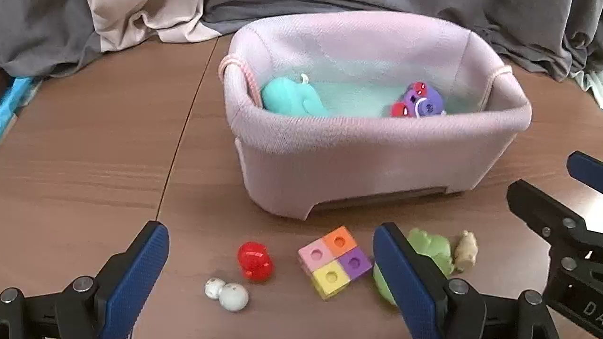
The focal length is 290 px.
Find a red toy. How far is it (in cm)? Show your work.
Pixel: (254, 260)
Edge pixels: (241, 267), (269, 255)
Size in the image = √((269 - 241)² + (267 - 255)²) = 30 px
Actual size ≈ 2.1 cm
Distance from the camera = focal length × actual size / size in the image = 290 × 2.1 / 30 = 20.3 cm
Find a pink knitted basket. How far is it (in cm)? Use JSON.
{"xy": [298, 164], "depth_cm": 16.6}
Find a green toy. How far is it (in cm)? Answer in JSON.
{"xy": [283, 96], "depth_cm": 22.2}
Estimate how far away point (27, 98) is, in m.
0.41
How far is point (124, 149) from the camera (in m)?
0.31
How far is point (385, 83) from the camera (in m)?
0.27
